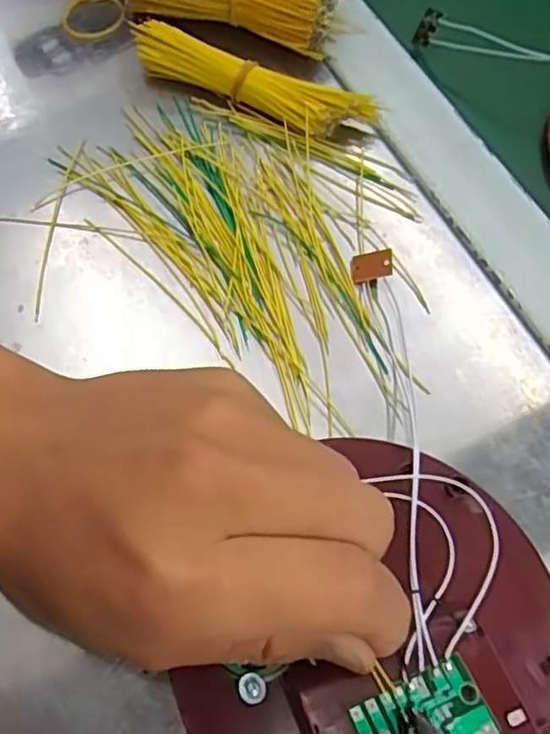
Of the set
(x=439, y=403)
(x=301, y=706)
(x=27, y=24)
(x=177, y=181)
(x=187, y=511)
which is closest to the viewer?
(x=187, y=511)

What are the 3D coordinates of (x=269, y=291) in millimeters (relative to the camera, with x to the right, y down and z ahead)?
(-3, -31, 258)

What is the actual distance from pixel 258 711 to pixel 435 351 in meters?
0.141

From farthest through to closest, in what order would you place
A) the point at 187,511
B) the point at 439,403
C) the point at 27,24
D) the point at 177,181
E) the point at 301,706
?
the point at 27,24, the point at 177,181, the point at 439,403, the point at 301,706, the point at 187,511

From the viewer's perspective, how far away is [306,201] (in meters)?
0.277

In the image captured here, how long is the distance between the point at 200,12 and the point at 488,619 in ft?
0.944

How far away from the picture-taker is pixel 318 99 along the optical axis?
0.928 ft

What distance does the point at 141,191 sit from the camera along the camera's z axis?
0.274 m

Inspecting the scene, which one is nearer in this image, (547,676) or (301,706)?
(301,706)

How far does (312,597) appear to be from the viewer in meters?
0.149

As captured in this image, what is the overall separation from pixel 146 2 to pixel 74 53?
0.164 meters

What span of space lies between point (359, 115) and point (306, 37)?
0.049 m

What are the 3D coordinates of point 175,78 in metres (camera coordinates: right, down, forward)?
(-0.049, -0.140, 0.300)

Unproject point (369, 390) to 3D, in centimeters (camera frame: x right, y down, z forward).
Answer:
(3.4, 0.8, 24.6)

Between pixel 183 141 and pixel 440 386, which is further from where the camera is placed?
pixel 183 141

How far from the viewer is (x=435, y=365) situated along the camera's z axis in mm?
253

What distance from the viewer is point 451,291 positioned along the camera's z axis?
0.883ft

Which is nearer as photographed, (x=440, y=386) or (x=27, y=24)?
(x=440, y=386)

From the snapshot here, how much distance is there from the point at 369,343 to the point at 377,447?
0.046m

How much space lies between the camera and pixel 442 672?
0.188 metres

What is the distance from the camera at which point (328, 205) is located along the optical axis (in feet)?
0.915

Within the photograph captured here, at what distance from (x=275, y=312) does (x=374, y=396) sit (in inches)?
1.95

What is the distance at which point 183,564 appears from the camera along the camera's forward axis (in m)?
0.138
